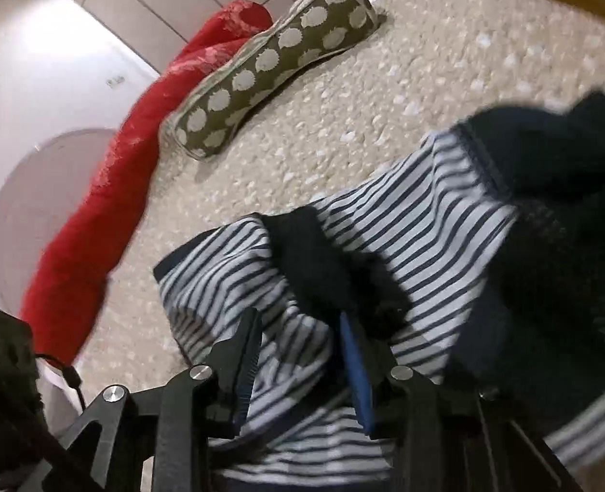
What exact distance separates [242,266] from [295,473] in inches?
3.82

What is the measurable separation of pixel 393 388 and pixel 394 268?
6.2cm

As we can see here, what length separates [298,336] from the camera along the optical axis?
0.117m

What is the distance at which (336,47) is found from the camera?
37.4cm

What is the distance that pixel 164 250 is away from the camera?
0.398 meters

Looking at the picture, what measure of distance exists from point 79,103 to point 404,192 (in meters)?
2.272

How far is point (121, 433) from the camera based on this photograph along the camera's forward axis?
5.2cm

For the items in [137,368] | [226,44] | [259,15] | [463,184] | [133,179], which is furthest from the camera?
[259,15]

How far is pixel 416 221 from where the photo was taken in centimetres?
12.2

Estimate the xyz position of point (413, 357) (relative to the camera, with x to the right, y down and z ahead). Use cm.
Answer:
(4.3, 4.4, 10.4)

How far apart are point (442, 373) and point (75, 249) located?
0.691m

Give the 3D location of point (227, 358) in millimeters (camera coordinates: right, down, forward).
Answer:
(-24, 36, 87)

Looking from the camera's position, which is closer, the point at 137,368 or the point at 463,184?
the point at 463,184

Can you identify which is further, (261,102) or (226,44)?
(226,44)

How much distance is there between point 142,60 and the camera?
192.3 cm

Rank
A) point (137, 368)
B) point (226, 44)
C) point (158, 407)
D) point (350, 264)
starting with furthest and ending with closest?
point (226, 44) > point (137, 368) > point (350, 264) > point (158, 407)

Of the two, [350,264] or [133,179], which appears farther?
[133,179]

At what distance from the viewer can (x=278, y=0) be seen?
5.029 ft

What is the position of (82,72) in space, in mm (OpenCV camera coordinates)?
(-1647, -1285, 1468)

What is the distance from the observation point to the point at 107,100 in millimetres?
1624

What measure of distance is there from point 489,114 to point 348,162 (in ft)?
0.404

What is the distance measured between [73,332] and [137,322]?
0.331 metres

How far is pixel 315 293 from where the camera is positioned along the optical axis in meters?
0.126
